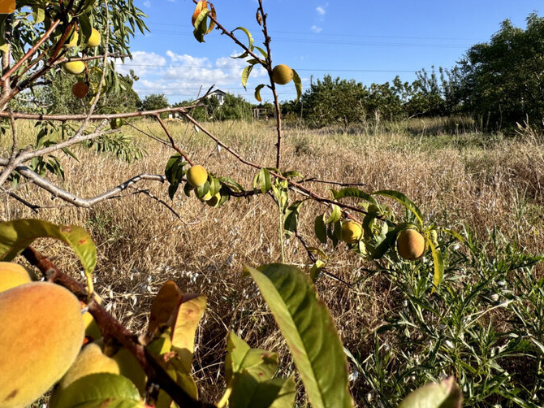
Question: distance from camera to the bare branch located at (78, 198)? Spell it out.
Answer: eight hundred ninety-one millimetres

